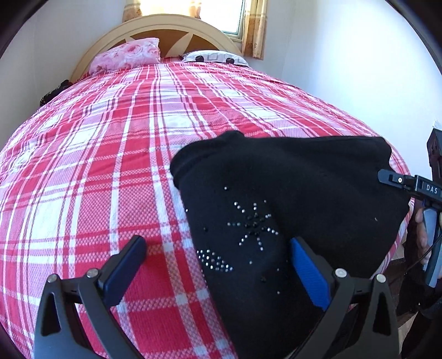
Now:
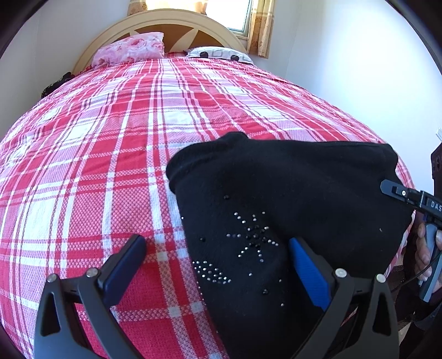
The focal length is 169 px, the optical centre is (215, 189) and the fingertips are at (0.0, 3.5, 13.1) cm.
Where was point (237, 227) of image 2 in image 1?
[237, 216]
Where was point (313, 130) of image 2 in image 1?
[308, 128]
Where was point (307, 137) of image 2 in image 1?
[301, 134]
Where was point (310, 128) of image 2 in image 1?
[304, 126]
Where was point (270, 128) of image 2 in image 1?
[265, 127]
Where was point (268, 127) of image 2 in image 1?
[264, 127]
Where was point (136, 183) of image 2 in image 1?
[141, 181]
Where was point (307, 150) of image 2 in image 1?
[302, 145]
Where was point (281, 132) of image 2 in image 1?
[276, 131]
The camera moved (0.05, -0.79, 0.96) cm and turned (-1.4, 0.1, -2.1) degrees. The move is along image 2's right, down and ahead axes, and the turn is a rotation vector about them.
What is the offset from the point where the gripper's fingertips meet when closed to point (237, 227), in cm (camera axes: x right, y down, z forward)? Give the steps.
In image 1: (237, 216)
Lens distortion: small
With the camera's turn undone = (237, 216) rotated by (1.4, -0.1, 2.1) degrees = (236, 213)
Shift in y = 213 - 227 = -14 px
Pixels from centre = 213 - 189 = 24 px
Depth = (focal length · move down - pixels from centre · move ahead) / shift = (169 · (-0.79) - 24 · 0.96) / (-14) = (-133.51 - 23.04) / (-14) = -156.55 / (-14) = 11.2 cm
Right of the camera = (x - centre x) · depth / focal length = (237 - 215) · 11.2 / 169 = 1.5 cm
Down from the camera = (y - centre y) · depth / focal length = (227 - 189) · 11.2 / 169 = 2.5 cm
Offset = (right, down, depth) - fingertips = (1.5, 2.5, 11.2) - (0.0, 3.5, 13.1) = (1.5, -1.0, -1.9) cm
Between the fingers? maybe
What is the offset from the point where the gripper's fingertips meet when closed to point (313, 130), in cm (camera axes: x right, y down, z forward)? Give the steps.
In image 1: (308, 128)
Lens distortion: too large to triangulate
Depth ≈ 23.3 cm
Right of the camera ≈ 16.2 cm
Down from the camera ≈ -9.7 cm
Offset = (right, down, depth) - fingertips = (16.2, -9.7, 23.3) - (0.0, 3.5, 13.1) = (16.2, -13.2, 10.2) cm
Between the fingers? no
